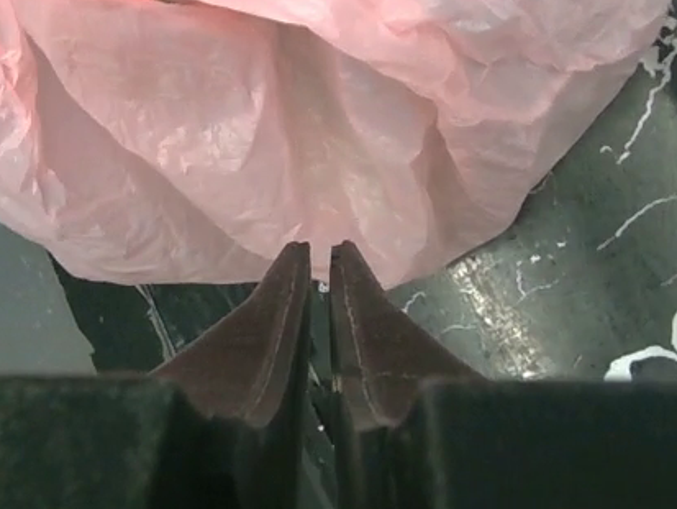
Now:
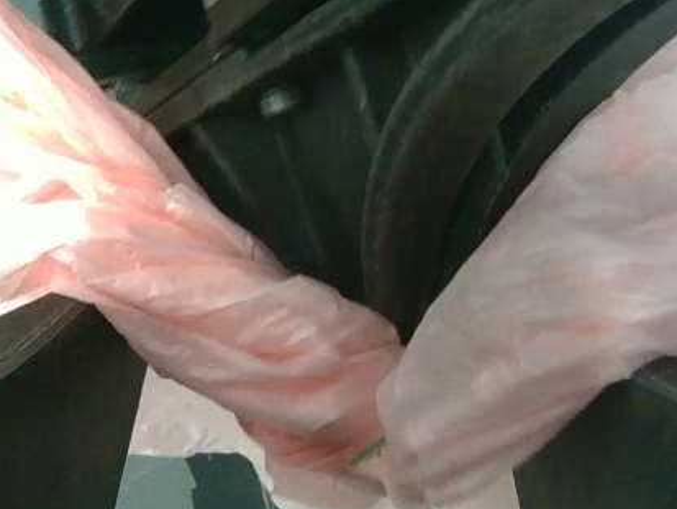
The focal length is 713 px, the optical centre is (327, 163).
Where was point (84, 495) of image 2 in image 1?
on the gripper
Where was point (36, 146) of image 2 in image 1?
out of view
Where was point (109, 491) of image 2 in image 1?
on the gripper
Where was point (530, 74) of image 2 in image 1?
out of view
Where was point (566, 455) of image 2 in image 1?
on the gripper
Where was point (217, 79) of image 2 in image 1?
out of view
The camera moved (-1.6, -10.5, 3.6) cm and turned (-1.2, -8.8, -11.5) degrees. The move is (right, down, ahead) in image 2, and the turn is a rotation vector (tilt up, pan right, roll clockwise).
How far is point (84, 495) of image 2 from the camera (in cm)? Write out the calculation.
Match in image 1: it moves with the camera, so can't triangulate
Depth ≈ 10.5 cm
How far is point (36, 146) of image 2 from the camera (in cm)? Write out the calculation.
Match in image 1: out of view, so can't triangulate
Depth ≈ 11.3 cm
